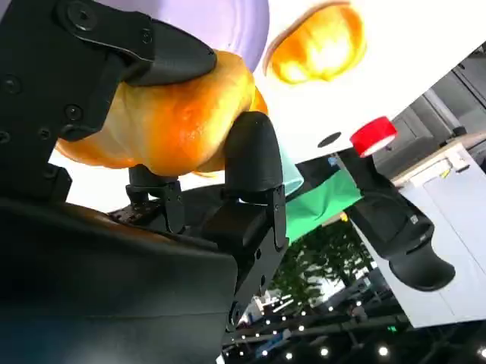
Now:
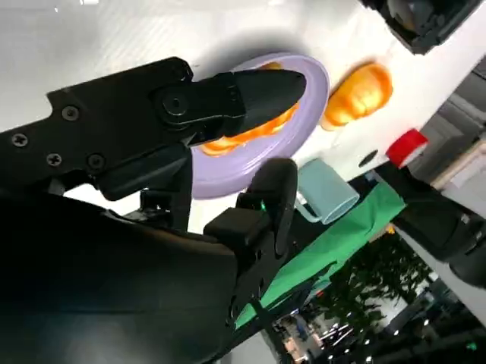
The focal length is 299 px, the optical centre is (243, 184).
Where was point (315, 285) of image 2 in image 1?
hidden
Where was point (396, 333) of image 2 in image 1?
[330, 309]
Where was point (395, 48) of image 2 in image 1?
out of view
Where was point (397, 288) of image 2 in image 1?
[340, 271]
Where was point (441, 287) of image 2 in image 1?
[378, 275]
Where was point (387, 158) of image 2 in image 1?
[351, 144]
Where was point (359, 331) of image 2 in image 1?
[297, 303]
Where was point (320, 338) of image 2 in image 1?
[262, 304]
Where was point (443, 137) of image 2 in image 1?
[414, 136]
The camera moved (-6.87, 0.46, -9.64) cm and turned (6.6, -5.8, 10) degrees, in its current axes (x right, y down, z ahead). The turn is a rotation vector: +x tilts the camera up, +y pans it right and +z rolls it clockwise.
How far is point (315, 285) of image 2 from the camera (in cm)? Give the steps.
In image 1: hidden, so can't triangulate
Estimated depth: about 136.4 cm
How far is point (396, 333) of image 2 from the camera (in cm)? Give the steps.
In image 1: (330, 309)
Lens distortion: small
Without the rotation = (330, 309) rotated by (-6.6, 5.8, -10) degrees = (396, 336)
Shift in y = 336 - 333 = 3 px, too small to triangulate
Estimated depth: about 430.9 cm
